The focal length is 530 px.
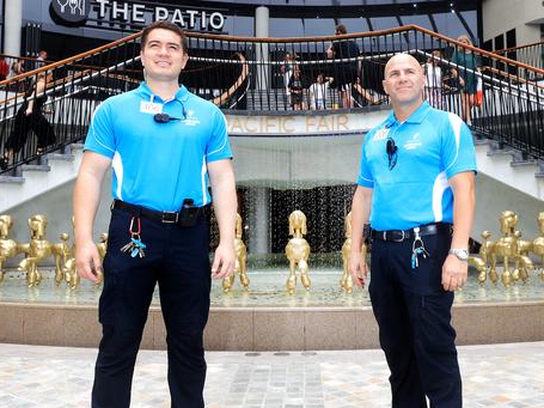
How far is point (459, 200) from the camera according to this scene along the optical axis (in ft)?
7.14

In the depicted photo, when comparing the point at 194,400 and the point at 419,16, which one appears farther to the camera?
the point at 419,16

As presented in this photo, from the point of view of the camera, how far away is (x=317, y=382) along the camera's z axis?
3418 millimetres

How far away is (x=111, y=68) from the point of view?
863 centimetres

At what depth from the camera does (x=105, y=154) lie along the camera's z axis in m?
2.19

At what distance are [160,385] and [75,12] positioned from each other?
59.7 feet

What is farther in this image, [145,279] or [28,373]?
[28,373]

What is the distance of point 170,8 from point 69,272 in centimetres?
1574

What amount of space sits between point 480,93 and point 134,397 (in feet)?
23.7

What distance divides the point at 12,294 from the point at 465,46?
7.15 metres

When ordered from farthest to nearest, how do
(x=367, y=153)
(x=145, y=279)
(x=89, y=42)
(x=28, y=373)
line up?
1. (x=89, y=42)
2. (x=28, y=373)
3. (x=367, y=153)
4. (x=145, y=279)

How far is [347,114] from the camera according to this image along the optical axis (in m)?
8.79

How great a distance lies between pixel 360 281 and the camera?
8.85 ft

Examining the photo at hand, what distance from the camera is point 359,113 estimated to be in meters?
8.72

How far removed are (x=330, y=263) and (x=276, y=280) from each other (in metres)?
3.73

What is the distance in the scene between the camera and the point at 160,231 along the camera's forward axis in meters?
2.11

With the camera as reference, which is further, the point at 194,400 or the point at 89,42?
the point at 89,42

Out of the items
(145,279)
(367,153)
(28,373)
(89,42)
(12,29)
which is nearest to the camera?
(145,279)

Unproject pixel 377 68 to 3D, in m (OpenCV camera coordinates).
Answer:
(2.00, -2.56, 9.94)

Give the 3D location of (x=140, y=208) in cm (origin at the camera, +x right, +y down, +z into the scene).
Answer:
(-53, 2, 212)

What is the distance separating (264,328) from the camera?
4.24 meters

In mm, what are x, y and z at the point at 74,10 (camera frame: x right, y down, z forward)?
(-6904, -6784, 18553)

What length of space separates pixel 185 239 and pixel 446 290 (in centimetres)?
109
